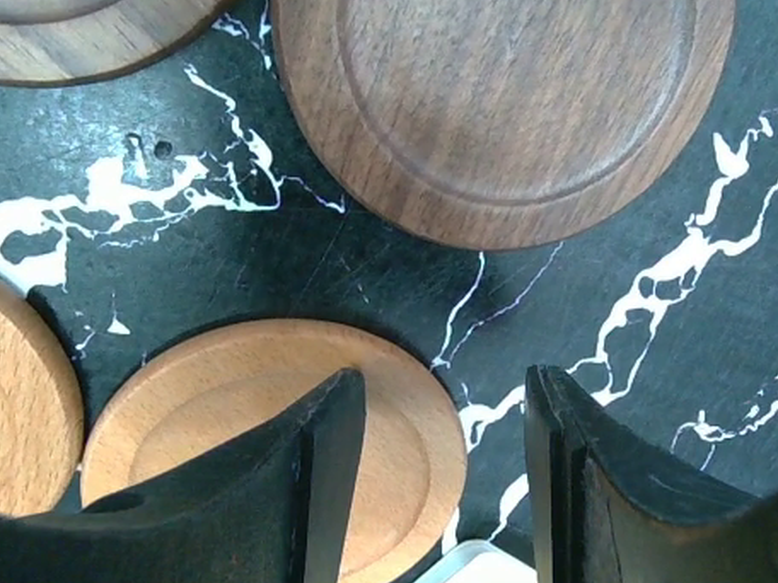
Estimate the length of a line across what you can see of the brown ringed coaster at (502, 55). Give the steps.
Actual span ≈ 8.6 cm
Opposite edges: (280, 67), (720, 67)
Span in the image = 720 - 280 = 440 px
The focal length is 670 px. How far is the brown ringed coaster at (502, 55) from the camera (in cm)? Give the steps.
Depth = focal length × actual span / span in the image = 670 × 8.6 / 440 = 13.1 cm
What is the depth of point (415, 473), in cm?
17.1
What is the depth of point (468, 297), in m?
0.157
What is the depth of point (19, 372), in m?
0.131
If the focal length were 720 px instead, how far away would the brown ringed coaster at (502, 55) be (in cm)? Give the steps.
Depth = focal length × actual span / span in the image = 720 × 8.6 / 440 = 14.1 cm
